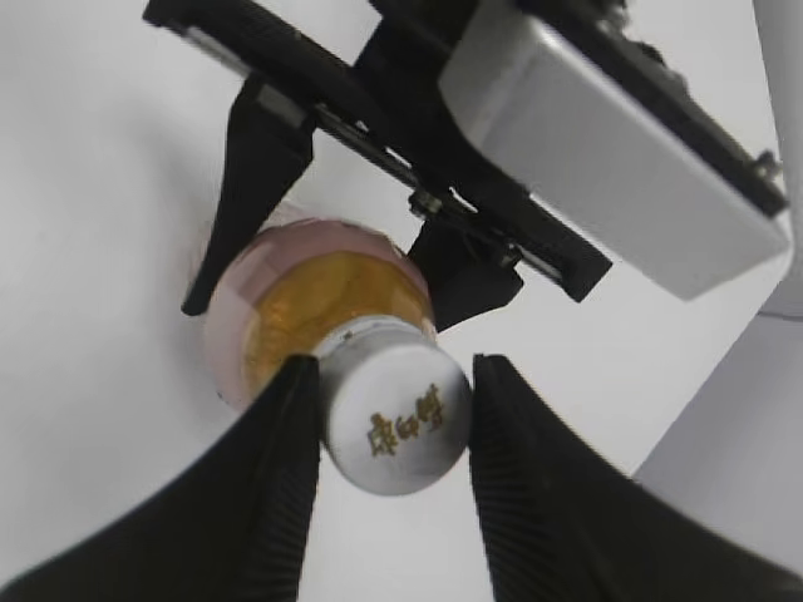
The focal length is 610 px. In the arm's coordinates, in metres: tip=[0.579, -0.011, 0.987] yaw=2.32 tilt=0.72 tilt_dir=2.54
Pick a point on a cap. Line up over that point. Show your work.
Cap: pixel (397, 420)
Spot straight below the gripper: (398, 407)
Offset right in the picture ≈ -0.004 m
Offset up in the picture ≈ -0.001 m
Picture right, in the arm's axes = (cos(yaw), sin(yaw)) = (cos(2.32), sin(2.32)) = (-0.681, 0.732)
Picture up, in the arm's axes = (-sin(yaw), cos(yaw)) = (-0.732, -0.681)
Move = offset right · picture right + offset up · picture up = -0.004 · (-0.681, 0.732) + (-0.001) · (-0.732, -0.681) = (0.003, -0.002) m
Goal = tip + move = (0.579, -0.011) + (0.003, -0.002) = (0.582, -0.013) m
Length of the move = √(0.003² + (-0.002)²) = 0.004 m
Lined up before the move (within 0.02 m)? 0.004 < 0.02, so yes
